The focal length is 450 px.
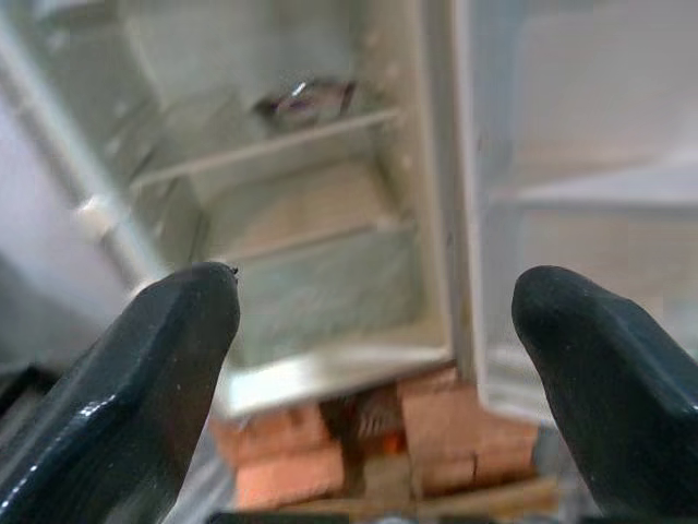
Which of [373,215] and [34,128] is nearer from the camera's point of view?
[34,128]

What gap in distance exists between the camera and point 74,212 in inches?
20.59

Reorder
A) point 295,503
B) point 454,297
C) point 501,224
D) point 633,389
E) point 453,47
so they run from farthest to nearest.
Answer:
point 295,503 → point 454,297 → point 501,224 → point 453,47 → point 633,389

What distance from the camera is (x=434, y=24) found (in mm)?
388

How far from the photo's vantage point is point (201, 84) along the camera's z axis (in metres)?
0.801

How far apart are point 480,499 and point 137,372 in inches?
34.65

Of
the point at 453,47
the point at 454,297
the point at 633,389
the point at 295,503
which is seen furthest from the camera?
the point at 295,503

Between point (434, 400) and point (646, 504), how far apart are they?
75.2cm

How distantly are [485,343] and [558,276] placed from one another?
0.522 metres

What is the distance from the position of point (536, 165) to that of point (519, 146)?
2.6 centimetres

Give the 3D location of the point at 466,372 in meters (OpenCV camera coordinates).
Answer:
(0.195, 0.185, 0.752)

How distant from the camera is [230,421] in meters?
0.806

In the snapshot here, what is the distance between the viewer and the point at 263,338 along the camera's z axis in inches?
32.52

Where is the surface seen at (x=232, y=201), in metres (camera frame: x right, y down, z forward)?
(-0.236, -0.124, 0.876)

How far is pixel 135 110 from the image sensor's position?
0.706 metres

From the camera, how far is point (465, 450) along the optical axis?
774 millimetres

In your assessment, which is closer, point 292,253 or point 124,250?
point 124,250

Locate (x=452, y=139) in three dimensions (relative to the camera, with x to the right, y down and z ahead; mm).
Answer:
(100, -124, 438)

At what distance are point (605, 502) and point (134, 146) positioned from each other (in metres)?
0.725

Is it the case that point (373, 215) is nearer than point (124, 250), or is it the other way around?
point (124, 250)

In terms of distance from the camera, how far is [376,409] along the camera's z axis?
37.77 inches

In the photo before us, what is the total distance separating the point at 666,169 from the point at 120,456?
1.657 ft

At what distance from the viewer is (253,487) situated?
2.751 ft
